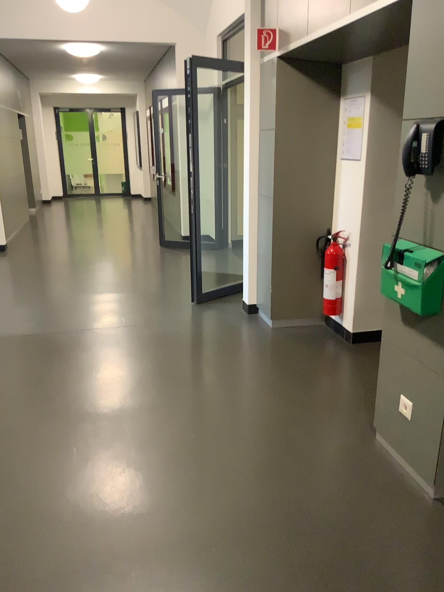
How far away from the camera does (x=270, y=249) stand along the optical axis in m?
4.02

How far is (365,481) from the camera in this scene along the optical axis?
227 centimetres

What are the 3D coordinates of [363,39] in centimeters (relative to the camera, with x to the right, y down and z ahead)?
(85, -149, 293)

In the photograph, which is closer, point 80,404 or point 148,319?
point 80,404

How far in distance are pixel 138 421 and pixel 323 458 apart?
3.38 feet

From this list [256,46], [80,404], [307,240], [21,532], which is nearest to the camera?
[21,532]

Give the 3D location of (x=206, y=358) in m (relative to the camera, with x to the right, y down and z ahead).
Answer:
(-0.11, 0.50, 3.56)

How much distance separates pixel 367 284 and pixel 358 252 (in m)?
0.26

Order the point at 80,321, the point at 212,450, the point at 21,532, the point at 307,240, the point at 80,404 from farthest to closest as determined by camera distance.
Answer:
1. the point at 80,321
2. the point at 307,240
3. the point at 80,404
4. the point at 212,450
5. the point at 21,532

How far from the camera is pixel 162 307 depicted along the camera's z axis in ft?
15.2

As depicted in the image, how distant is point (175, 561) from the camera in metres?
1.84

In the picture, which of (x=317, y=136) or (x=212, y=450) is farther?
(x=317, y=136)

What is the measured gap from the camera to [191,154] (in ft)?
14.6

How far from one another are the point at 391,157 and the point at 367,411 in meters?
1.71

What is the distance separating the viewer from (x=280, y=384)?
10.5 ft

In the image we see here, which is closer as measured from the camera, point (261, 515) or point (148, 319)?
point (261, 515)

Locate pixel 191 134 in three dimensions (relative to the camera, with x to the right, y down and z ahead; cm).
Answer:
(-26, -138, 438)

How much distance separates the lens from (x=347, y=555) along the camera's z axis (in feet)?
6.14

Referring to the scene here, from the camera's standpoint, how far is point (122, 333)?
13.1ft

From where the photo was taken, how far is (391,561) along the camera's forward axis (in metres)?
1.84

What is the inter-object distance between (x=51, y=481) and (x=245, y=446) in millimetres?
949

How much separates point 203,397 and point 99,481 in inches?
35.3

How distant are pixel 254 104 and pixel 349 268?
1.52m
